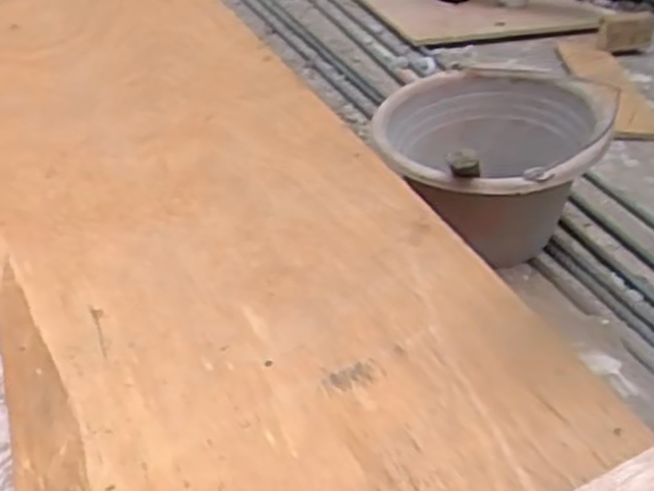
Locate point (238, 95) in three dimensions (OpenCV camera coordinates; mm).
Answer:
(-113, -191, 975)

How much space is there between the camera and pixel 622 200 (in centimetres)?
105.6

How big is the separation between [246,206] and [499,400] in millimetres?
351

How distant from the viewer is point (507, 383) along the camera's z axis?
1.794 ft

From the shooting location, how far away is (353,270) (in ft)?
2.185

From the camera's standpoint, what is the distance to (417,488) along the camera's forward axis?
495 mm

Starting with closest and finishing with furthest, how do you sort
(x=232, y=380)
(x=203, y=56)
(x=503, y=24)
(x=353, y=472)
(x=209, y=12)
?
(x=353, y=472), (x=232, y=380), (x=203, y=56), (x=209, y=12), (x=503, y=24)

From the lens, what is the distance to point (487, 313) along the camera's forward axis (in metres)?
0.608

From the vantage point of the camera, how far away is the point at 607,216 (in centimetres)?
101.9

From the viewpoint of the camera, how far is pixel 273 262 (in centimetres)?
69.8

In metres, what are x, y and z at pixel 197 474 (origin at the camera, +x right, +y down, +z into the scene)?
(-0.092, 0.162, 0.540)

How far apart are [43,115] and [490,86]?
60.9 cm

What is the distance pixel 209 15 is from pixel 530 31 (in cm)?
70.3

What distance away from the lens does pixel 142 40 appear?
4.012 ft

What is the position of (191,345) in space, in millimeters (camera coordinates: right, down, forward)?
(-113, 84, 636)

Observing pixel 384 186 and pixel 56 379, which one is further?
pixel 384 186

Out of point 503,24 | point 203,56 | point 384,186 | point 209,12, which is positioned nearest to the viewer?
point 384,186

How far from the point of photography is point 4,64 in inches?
50.60

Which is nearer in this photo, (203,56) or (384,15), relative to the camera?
(203,56)

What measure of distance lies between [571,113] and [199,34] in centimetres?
57.5

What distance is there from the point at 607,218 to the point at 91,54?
2.630ft

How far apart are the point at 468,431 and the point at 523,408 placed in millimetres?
44
